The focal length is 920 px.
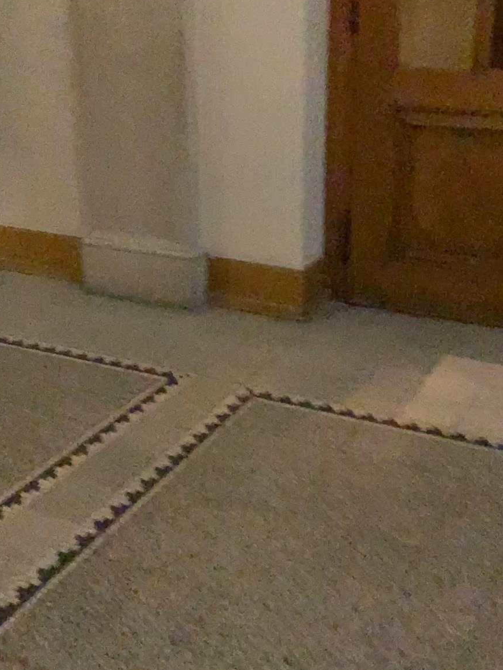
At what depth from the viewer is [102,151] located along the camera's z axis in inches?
162

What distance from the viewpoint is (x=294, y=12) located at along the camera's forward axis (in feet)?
12.0

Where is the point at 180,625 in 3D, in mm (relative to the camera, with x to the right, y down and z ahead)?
(-167, 687, 2219)

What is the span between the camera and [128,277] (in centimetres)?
420

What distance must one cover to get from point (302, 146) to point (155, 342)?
1029 millimetres

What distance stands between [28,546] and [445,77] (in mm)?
2436

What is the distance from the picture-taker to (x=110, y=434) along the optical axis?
3101 millimetres

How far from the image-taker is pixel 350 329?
3.89 meters

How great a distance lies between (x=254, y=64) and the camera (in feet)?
12.4

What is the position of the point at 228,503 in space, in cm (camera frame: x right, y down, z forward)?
(-7, 49, 270)

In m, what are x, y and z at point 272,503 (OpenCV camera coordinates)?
(0.06, 0.49, 2.69)

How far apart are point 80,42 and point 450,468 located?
2.44 meters

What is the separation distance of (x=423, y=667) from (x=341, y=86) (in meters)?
2.55

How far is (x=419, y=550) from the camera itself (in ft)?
8.11

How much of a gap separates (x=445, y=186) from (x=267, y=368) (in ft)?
3.67

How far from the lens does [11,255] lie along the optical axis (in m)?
4.72

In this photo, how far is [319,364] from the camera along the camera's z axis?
3.57 m
